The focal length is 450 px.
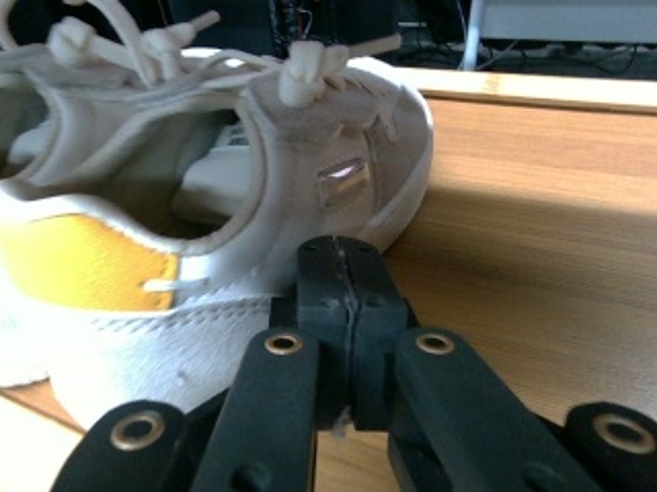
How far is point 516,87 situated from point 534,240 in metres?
0.095

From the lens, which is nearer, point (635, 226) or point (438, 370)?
point (438, 370)

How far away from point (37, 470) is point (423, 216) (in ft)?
0.448

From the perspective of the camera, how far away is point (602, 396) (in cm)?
11.3

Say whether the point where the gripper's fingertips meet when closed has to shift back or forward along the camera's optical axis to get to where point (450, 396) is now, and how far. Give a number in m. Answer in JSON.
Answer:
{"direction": "back", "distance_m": 0.051}

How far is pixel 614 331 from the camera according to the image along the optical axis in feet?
0.411

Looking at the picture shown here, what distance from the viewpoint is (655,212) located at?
15.5 centimetres

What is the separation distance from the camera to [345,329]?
0.076 meters

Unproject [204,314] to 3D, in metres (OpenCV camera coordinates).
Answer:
(-0.024, 0.013, 0.086)

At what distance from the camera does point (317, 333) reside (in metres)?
0.076

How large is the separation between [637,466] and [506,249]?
10.0 cm

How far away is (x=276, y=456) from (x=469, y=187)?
141mm

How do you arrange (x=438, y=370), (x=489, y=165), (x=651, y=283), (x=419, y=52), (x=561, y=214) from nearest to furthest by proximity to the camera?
(x=438, y=370) → (x=651, y=283) → (x=561, y=214) → (x=489, y=165) → (x=419, y=52)

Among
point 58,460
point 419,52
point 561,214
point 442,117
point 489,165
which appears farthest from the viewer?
point 419,52

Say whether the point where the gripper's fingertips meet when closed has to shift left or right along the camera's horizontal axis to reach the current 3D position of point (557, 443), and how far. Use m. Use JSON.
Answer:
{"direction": "right", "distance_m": 0.027}

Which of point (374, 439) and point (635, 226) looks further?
point (635, 226)

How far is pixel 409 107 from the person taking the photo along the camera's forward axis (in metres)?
0.148

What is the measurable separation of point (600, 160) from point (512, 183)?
0.117ft

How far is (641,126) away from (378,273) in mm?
162

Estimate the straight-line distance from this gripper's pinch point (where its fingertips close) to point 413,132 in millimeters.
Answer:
58

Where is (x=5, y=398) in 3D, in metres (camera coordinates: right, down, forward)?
(-0.089, 0.042, 0.116)

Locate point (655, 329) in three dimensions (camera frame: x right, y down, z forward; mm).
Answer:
(87, 22, 125)

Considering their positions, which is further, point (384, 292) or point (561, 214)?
point (561, 214)

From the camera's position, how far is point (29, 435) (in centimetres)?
10.8

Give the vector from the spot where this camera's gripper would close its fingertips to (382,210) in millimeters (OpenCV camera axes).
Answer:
(15, -19, 13)

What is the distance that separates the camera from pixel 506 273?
14.2 centimetres

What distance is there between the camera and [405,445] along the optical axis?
74 millimetres
